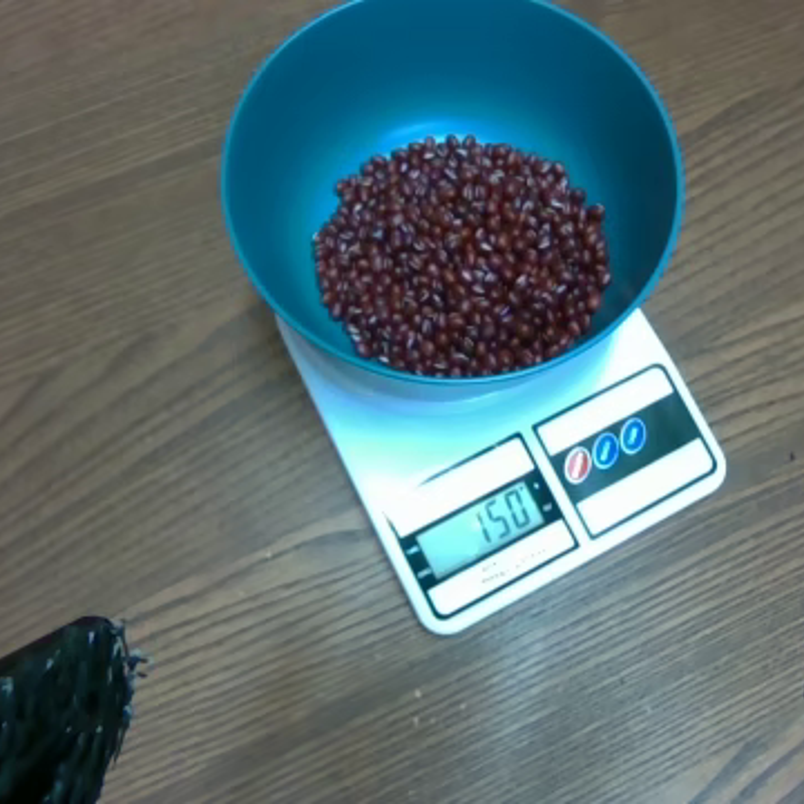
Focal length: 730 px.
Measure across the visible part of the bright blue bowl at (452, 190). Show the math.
True size ≈ 16.9 cm
Edges: (222, 193), (682, 193)
Size in pixels = 682 − 222 = 460 px
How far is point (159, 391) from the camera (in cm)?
34.3
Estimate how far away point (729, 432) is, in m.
0.35
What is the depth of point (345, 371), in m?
0.31
